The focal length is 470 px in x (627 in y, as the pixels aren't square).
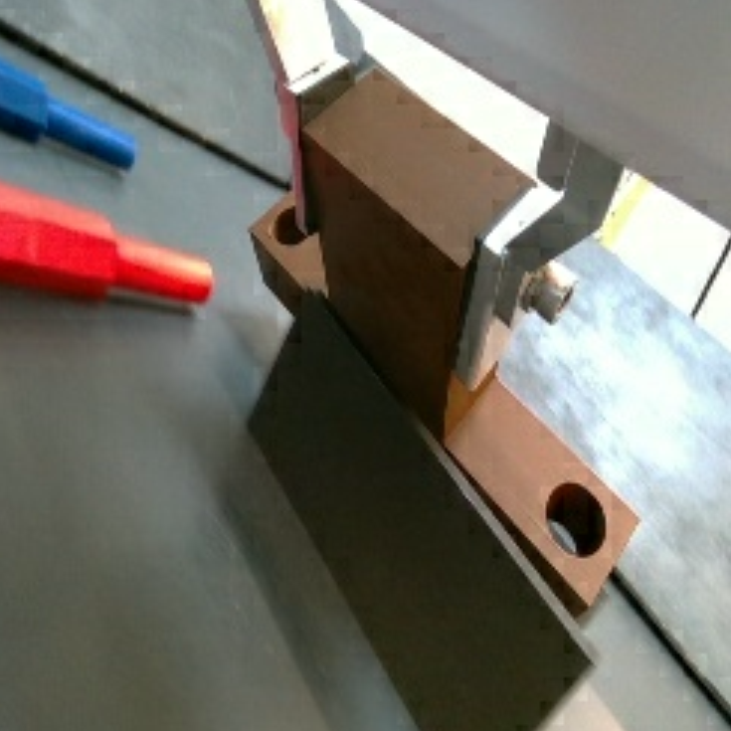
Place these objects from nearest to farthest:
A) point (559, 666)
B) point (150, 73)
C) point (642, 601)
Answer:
point (559, 666) < point (642, 601) < point (150, 73)

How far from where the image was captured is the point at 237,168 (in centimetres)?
44.4

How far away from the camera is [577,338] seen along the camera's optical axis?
39.6cm

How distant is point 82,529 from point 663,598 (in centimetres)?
33.5

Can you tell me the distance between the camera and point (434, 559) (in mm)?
133

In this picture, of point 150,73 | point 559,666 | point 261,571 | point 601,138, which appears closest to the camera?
point 601,138

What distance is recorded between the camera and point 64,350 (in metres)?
0.15

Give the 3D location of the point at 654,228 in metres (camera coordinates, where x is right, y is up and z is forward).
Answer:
(0.408, 0.145, 0.655)

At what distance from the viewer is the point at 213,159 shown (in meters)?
0.41

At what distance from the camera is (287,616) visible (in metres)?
0.13

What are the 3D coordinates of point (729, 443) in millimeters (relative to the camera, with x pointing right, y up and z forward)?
(274, -44, 348)

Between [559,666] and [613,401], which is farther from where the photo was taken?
[613,401]

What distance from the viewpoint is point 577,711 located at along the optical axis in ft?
0.61

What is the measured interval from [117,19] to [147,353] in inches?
11.00

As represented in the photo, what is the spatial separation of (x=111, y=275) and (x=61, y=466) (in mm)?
70

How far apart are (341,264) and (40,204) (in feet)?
0.33

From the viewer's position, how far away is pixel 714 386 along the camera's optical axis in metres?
0.37

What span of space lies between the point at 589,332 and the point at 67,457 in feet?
1.28

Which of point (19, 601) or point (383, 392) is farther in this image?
point (383, 392)

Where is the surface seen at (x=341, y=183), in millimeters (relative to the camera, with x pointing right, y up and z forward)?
(-7, 40, 135)

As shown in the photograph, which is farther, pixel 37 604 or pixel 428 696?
pixel 428 696

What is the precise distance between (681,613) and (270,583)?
291mm

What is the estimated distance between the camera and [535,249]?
100 mm
